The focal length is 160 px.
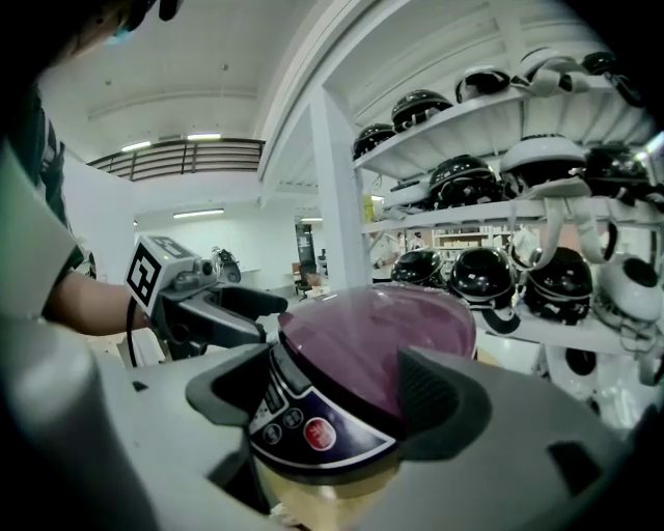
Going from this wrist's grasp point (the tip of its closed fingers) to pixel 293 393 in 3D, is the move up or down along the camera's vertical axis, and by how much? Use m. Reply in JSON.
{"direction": "down", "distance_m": 0.051}

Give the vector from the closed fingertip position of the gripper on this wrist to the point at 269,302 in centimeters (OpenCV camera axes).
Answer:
(-8.7, -0.2, 11.3)

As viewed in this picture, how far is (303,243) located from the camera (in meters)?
5.151

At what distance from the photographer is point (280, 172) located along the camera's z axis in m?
2.236

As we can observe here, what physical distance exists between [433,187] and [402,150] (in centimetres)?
32.7

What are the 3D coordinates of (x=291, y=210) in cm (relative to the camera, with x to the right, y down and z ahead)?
(-124.8, -172.5, 443.8)

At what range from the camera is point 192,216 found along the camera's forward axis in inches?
123.45

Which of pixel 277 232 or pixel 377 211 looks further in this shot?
pixel 277 232

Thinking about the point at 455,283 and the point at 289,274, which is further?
the point at 289,274

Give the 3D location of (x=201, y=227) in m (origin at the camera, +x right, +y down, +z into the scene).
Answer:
(-3.386, -1.038, 3.296)

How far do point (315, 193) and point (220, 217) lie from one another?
2594 millimetres

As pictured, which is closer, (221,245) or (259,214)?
(221,245)

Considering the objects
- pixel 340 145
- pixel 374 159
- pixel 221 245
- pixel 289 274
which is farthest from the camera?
pixel 289 274

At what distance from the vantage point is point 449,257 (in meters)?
4.484

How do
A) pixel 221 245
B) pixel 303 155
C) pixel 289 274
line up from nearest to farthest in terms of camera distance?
1. pixel 303 155
2. pixel 221 245
3. pixel 289 274

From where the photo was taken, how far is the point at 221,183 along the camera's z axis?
2550 millimetres

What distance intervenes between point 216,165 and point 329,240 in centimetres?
328.4

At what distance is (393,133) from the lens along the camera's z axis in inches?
27.68

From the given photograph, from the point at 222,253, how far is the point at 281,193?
180.3cm

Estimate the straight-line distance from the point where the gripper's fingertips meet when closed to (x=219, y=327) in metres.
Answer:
0.092

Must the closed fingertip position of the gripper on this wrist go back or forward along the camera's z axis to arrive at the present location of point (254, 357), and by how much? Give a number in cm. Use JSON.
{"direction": "back", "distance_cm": 4.3}

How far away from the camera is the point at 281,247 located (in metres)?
4.405

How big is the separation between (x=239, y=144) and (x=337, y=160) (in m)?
3.266

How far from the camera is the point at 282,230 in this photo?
14.373 ft

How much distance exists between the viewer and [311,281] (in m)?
2.110

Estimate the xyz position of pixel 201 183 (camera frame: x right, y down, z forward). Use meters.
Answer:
(-2.617, -1.695, 2.363)

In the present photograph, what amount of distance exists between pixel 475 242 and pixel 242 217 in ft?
22.183
